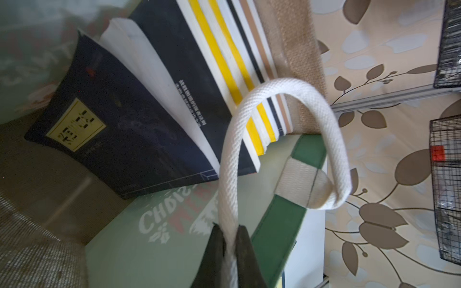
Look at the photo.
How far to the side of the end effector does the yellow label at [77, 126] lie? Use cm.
15.3 cm left
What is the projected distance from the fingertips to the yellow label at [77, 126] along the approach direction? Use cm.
8.9 cm
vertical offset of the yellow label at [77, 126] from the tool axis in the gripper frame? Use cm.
3.0 cm up
